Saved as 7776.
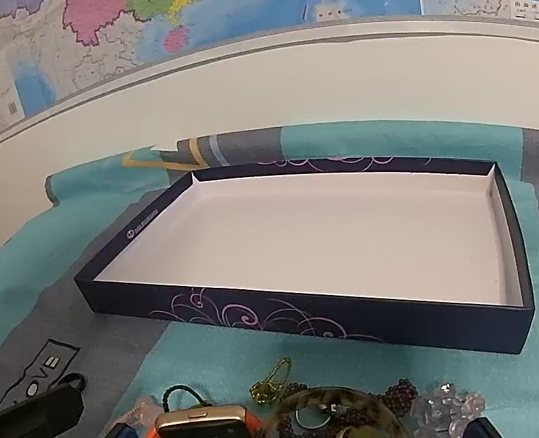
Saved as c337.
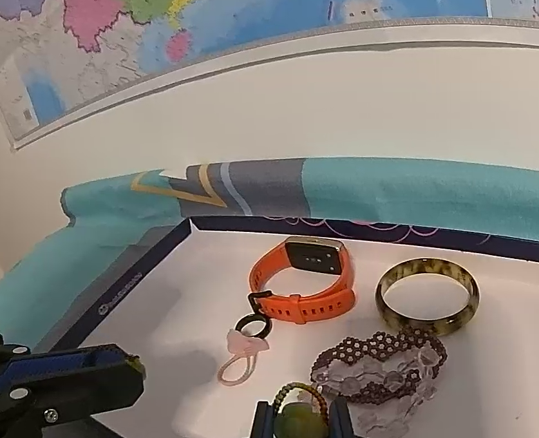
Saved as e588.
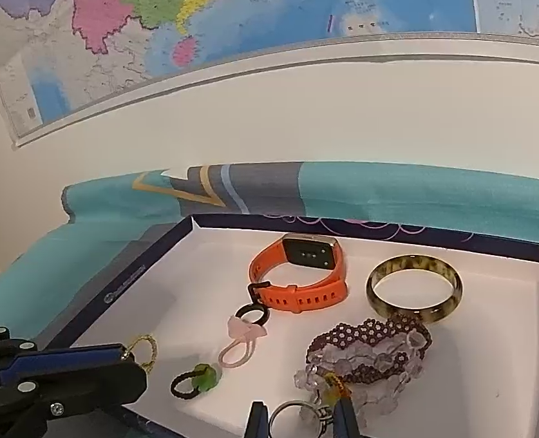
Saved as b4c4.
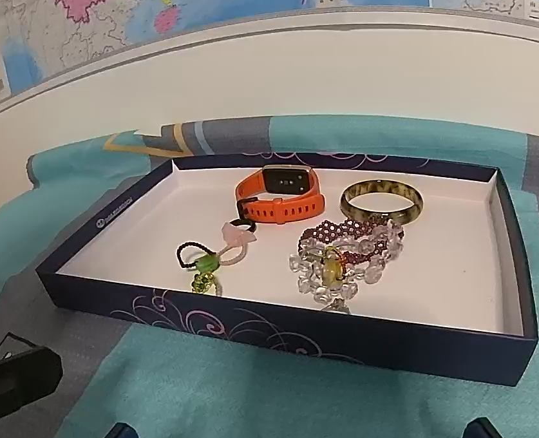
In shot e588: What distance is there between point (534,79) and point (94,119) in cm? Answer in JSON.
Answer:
{"value_cm": 51.1}
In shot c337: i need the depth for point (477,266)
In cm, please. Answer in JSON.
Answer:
{"value_cm": 21.5}
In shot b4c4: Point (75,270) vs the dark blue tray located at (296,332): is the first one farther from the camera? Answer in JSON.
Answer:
{"value": true}
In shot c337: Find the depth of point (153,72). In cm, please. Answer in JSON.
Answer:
{"value_cm": 39.5}
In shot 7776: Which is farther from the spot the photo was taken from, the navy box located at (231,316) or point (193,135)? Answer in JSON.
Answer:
{"value": "point (193,135)"}
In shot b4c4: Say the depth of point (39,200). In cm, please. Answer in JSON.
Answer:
{"value_cm": 48.0}
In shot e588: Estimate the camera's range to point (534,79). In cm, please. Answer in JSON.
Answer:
{"value_cm": 23.3}
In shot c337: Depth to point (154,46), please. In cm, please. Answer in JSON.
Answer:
{"value_cm": 37.7}
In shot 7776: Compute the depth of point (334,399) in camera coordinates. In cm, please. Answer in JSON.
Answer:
{"value_cm": 14.9}
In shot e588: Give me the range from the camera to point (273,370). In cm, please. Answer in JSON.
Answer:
{"value_cm": 20.6}
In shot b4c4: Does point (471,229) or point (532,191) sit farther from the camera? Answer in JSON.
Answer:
{"value": "point (532,191)"}
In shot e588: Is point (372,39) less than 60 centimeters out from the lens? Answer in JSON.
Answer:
{"value": true}
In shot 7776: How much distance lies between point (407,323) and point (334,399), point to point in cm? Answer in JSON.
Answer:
{"value_cm": 5.5}
